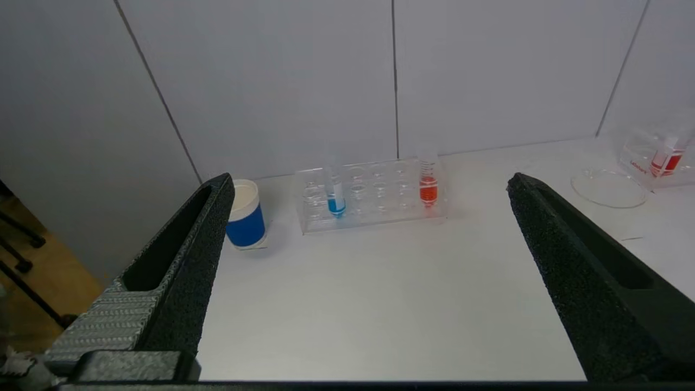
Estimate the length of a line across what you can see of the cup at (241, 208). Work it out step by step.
True size ≈ 11.3 cm
Edge pixels: (237, 180), (248, 249)
Apparent size = sqrt((248 - 237)^2 + (249 - 180)^2) = 70 px
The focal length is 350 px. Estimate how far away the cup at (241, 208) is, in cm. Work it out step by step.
Depth = focal length * true size / apparent size = 350 * 11.3 / 70 = 56.5 cm
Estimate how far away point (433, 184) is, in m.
0.567
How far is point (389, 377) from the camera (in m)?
0.386
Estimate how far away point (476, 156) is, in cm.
68.2
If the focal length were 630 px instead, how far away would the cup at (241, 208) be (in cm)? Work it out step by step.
Depth = focal length * true size / apparent size = 630 * 11.3 / 70 = 101.7 cm
